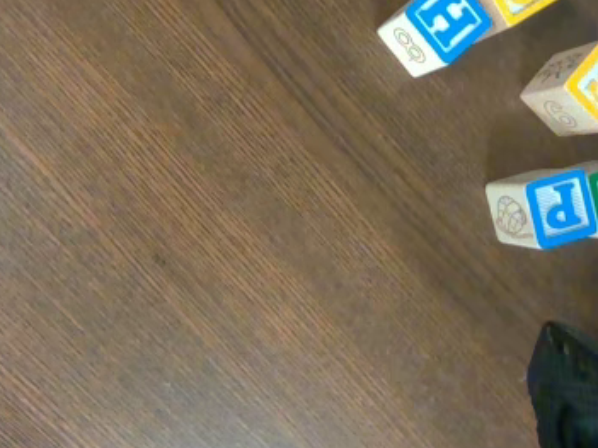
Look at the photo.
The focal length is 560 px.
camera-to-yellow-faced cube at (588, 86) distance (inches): 9.6
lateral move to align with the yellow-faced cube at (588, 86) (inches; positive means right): +6.4
